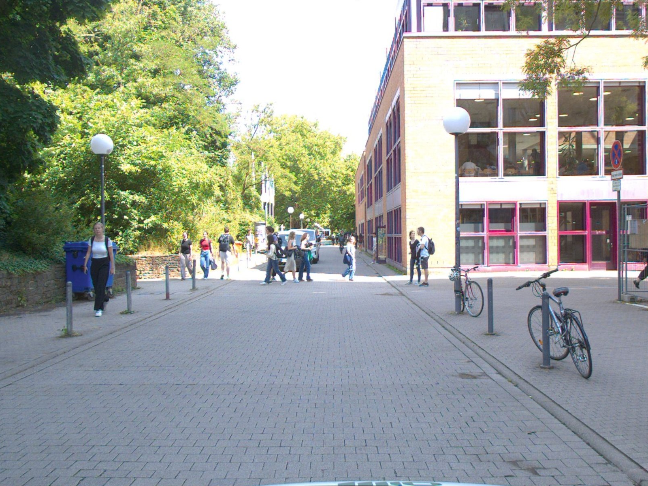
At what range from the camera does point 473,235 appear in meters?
26.1

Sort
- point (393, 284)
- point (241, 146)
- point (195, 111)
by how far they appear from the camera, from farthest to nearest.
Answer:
1. point (241, 146)
2. point (195, 111)
3. point (393, 284)

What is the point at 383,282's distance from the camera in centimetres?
2330

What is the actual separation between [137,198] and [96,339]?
49.8 feet

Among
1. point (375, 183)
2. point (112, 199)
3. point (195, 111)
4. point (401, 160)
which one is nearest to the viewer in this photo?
point (112, 199)

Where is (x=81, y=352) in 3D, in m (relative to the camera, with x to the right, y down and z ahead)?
(-3.25, 1.40, 8.95)

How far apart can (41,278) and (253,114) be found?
50265 mm

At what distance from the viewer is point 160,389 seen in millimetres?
6793

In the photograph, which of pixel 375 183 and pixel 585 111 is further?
pixel 375 183

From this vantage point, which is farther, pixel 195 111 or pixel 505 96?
pixel 195 111

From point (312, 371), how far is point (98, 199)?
18.8 metres

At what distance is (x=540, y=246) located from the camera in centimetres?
2631

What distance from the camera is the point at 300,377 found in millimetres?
7371

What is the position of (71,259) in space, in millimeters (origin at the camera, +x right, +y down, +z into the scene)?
(-5965, 376, 15776)

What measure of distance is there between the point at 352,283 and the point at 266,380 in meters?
15.5

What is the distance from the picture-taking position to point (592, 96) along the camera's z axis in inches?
1148

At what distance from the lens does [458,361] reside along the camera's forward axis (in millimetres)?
8202

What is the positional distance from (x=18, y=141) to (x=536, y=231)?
1938 centimetres

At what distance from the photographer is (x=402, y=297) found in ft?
57.0

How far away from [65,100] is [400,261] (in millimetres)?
14925

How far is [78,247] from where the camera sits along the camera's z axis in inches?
619

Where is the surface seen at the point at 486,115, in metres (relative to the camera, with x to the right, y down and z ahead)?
(8.47, -6.33, 33.74)

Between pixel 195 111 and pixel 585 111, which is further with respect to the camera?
pixel 195 111
